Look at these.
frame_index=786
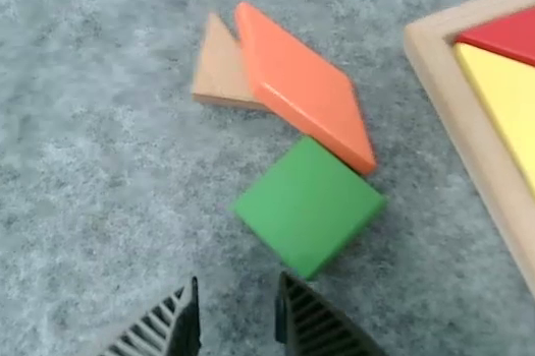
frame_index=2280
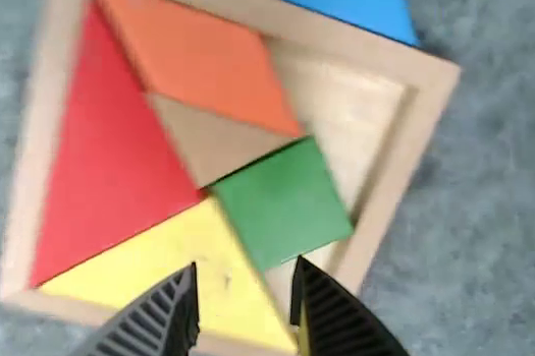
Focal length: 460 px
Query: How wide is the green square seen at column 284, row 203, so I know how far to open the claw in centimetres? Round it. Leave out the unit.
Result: 3
